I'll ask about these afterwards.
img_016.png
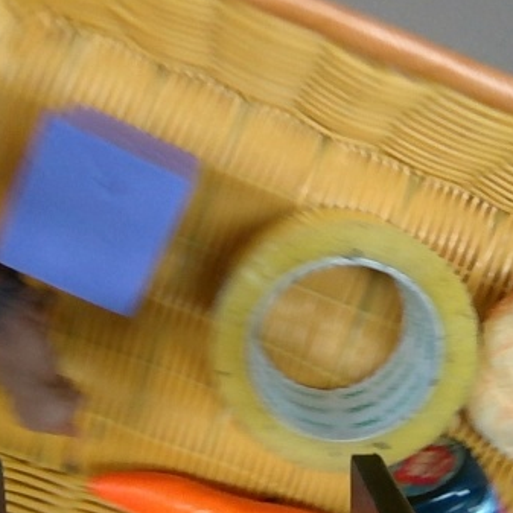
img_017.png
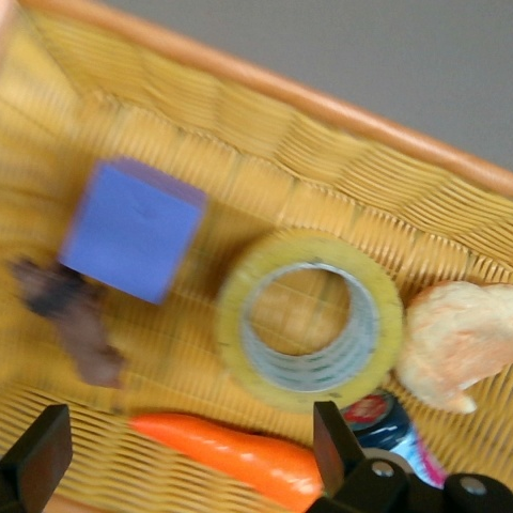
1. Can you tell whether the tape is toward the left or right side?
right
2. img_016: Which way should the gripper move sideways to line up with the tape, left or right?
right
